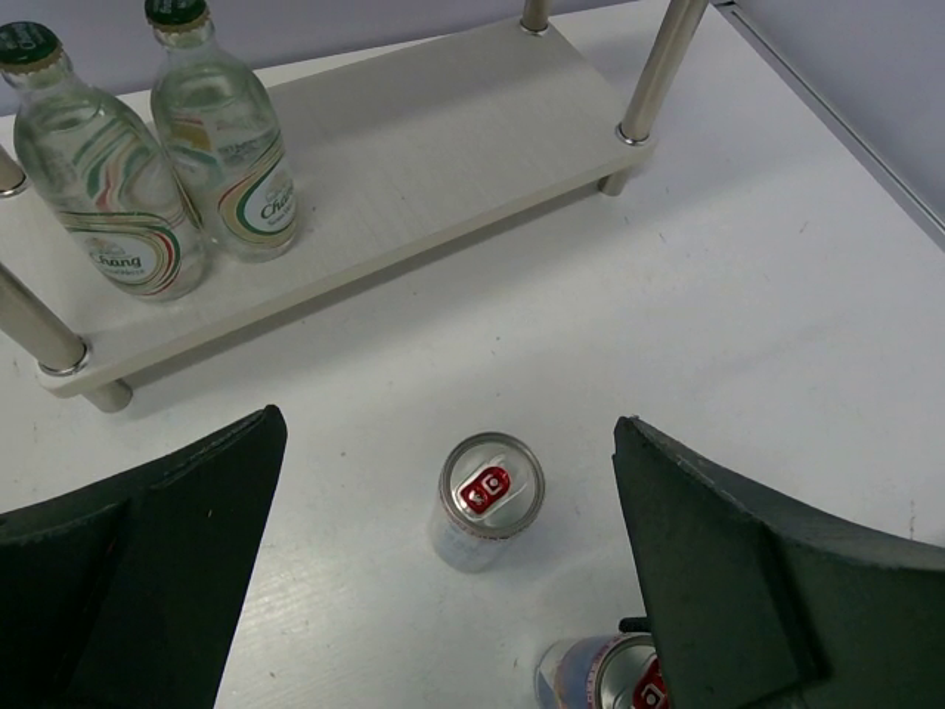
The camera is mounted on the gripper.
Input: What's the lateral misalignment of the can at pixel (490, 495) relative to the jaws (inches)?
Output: Right: 0.6in
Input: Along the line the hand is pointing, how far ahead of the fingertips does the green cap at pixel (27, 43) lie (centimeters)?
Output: 17.6cm
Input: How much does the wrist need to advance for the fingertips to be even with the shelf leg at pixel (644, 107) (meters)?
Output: 0.371m
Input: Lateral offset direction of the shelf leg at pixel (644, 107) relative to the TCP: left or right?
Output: Right
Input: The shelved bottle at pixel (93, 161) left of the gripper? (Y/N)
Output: Y
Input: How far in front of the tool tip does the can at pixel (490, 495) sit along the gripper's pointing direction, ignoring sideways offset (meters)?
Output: 0.044m
